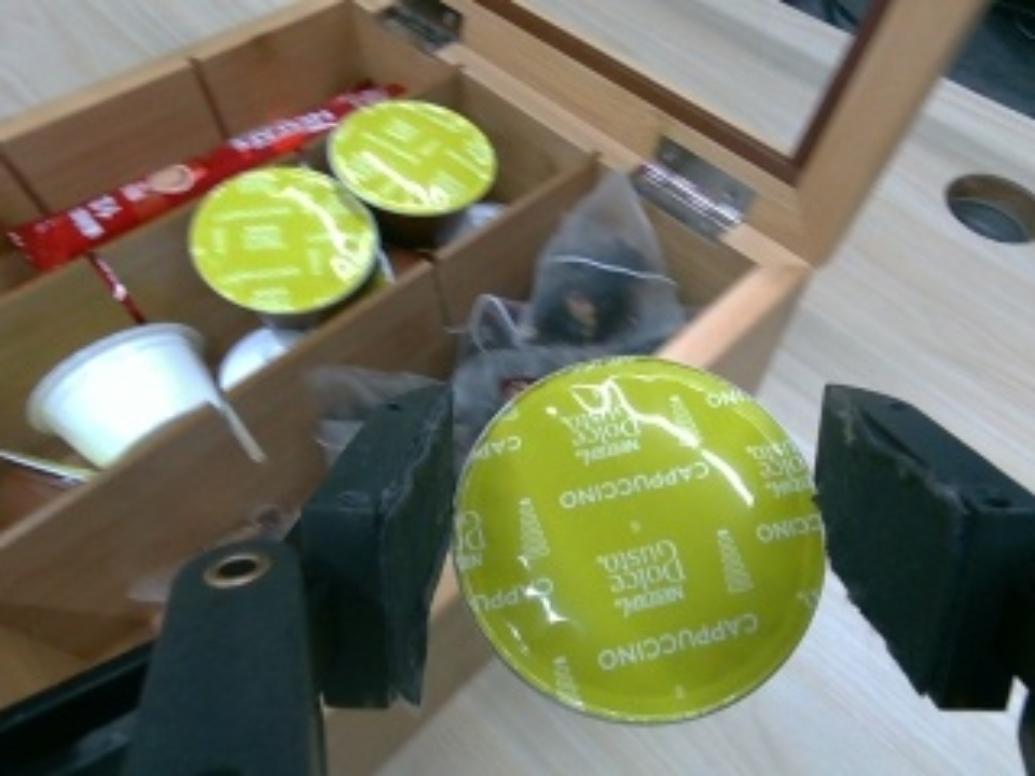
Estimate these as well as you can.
Say the hinge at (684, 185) is blown leftward. Does it drift toward the edge or the middle of the image?
Answer: the middle
Which image direction, right or left, takes a centred tool away from the hinge?
Answer: left
